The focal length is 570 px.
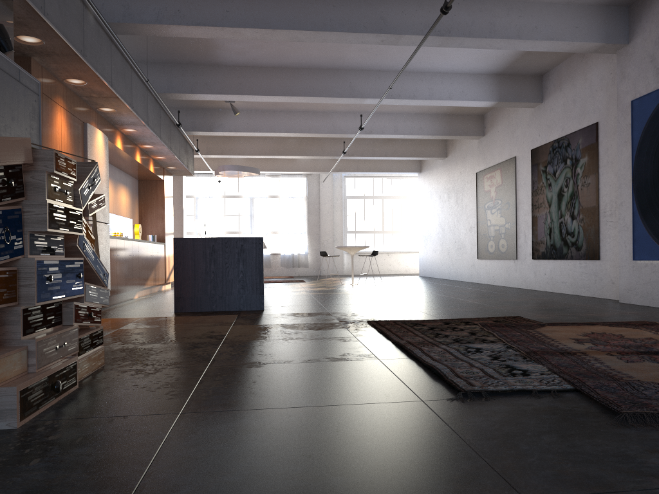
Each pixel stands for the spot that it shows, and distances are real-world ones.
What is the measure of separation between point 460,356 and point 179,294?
4.65 meters

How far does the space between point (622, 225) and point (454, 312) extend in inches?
114

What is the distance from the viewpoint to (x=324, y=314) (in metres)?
6.83

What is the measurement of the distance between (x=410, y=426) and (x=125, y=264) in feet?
26.2

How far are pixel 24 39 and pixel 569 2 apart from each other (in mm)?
6392

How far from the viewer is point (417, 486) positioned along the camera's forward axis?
1.68 m

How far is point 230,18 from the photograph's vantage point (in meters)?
6.86

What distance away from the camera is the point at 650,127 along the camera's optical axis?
23.5 ft

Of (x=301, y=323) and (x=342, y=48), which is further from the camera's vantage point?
(x=342, y=48)

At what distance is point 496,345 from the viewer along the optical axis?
415 centimetres

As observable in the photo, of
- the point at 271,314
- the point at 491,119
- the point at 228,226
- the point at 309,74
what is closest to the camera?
the point at 271,314

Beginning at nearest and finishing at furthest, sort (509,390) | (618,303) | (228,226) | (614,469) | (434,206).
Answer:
1. (614,469)
2. (509,390)
3. (618,303)
4. (434,206)
5. (228,226)

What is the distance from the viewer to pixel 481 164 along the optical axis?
1357 cm

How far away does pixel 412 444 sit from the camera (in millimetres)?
2059

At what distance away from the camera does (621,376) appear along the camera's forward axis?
301 cm

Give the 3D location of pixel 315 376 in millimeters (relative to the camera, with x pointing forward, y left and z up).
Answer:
(3260, 221, -671)

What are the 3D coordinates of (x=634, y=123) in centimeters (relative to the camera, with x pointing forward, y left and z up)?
(748, -369, 179)

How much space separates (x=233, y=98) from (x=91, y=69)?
4.00 meters

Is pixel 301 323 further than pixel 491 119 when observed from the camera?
No

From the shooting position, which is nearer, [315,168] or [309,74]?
[309,74]

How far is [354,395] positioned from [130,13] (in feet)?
19.4

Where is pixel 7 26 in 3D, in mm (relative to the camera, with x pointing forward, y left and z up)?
(4311, 2622, 1762)

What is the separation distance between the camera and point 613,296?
8.39m
